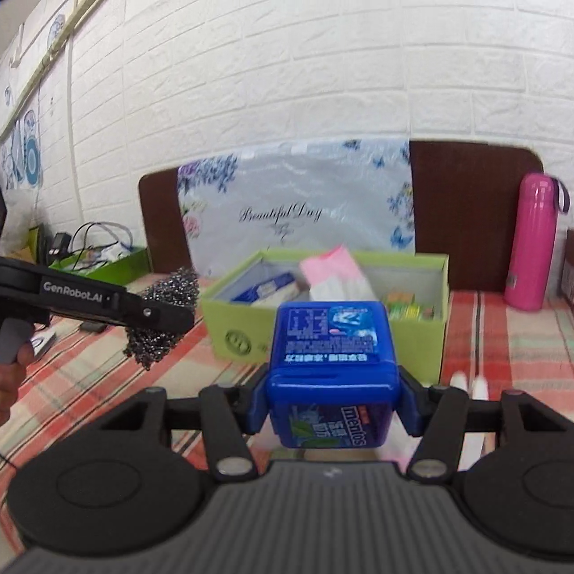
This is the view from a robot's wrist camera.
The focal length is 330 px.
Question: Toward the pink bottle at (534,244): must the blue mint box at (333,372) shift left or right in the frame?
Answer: right

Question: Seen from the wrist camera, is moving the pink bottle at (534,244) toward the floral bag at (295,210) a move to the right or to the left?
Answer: left

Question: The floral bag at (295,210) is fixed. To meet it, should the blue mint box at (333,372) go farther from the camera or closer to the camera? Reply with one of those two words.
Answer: farther

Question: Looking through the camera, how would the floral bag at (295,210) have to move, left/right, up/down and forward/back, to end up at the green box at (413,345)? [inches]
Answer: right by 6; down by 8; back by 11

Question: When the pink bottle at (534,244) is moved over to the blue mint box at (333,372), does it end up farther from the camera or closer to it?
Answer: closer

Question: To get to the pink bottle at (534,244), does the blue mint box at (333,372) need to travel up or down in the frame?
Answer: up

